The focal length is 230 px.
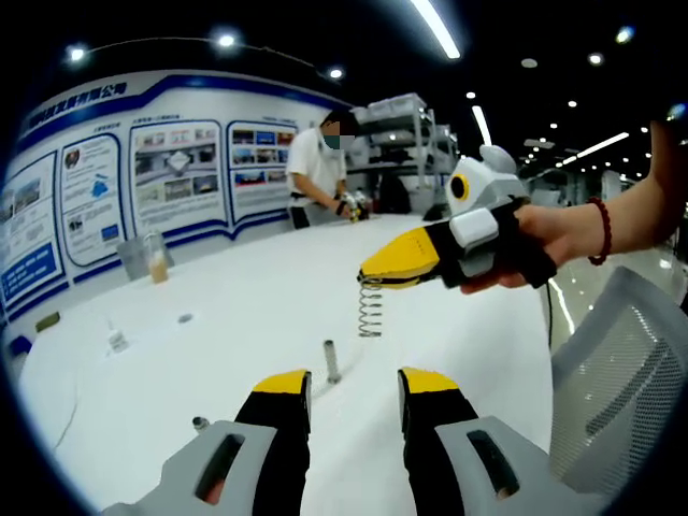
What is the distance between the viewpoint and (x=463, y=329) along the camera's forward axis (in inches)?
12.31

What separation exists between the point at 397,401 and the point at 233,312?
1.161 ft

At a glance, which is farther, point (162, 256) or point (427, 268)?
point (162, 256)

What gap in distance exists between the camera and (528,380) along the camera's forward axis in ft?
0.607

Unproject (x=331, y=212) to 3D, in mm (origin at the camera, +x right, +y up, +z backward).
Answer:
(-128, 364, -1593)

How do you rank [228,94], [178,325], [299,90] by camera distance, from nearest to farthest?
[178,325] < [228,94] < [299,90]

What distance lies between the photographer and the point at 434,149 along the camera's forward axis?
107.50 inches

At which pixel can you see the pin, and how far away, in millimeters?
(333, 360), 232 millimeters

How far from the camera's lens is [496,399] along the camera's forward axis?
17.7 centimetres

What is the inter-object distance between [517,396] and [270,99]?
299.3 centimetres

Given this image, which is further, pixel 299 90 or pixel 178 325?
pixel 299 90

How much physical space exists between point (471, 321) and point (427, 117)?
2.528m

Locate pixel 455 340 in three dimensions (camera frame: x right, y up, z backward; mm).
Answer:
(153, -111, -292)

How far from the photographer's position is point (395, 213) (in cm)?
241.5

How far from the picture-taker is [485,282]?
0.179 metres

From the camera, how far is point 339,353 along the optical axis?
0.294 meters

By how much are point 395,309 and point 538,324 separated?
268mm

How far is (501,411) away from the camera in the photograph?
160mm
